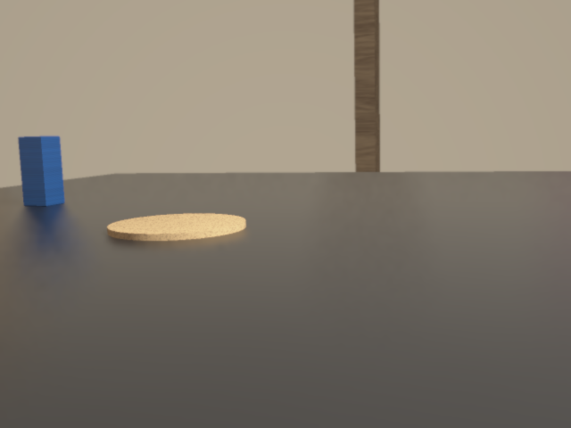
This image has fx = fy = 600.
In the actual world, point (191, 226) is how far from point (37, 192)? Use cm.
about 24 centimeters
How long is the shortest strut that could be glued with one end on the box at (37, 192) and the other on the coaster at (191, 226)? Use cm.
about 16 centimeters
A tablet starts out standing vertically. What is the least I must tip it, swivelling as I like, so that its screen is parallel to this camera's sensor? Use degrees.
about 8°
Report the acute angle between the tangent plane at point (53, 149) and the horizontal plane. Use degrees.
about 90°
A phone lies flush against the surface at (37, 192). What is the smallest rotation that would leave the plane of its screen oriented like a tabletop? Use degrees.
about 90°
